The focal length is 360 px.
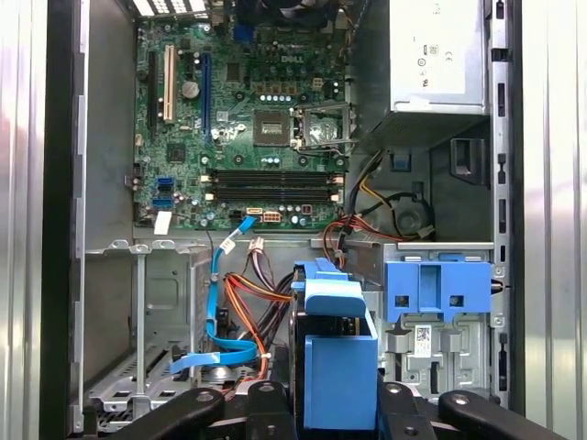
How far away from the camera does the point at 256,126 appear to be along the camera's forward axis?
42.4 cm

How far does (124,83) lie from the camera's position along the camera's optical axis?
396 millimetres

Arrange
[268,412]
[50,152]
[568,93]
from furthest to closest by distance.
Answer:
[568,93]
[50,152]
[268,412]

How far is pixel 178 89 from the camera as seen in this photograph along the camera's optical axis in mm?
421

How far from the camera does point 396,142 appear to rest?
38.9 cm

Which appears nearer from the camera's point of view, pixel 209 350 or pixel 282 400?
pixel 282 400

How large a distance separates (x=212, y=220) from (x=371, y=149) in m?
0.203

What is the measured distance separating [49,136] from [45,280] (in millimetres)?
104

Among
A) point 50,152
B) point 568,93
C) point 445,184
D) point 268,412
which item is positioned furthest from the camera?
point 568,93

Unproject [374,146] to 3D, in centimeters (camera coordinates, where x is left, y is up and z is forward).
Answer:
(-9.0, 8.8, 40.3)

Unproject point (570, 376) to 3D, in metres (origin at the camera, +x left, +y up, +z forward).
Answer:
(-0.355, -0.194, 0.459)

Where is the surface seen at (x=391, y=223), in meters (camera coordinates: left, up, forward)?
(-0.118, 0.002, 0.441)

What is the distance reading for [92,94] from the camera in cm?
32.6

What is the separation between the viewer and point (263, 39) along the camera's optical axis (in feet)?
1.406

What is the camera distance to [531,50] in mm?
281

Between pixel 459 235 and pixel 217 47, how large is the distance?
34.3cm

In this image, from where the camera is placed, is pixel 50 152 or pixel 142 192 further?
pixel 142 192

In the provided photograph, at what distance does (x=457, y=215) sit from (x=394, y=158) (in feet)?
0.383

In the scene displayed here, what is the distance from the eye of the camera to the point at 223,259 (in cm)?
43.0

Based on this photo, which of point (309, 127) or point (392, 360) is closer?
point (392, 360)

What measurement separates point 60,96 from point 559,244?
1.844 ft

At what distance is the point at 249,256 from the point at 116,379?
0.181 metres

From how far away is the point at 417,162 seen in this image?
0.447 m
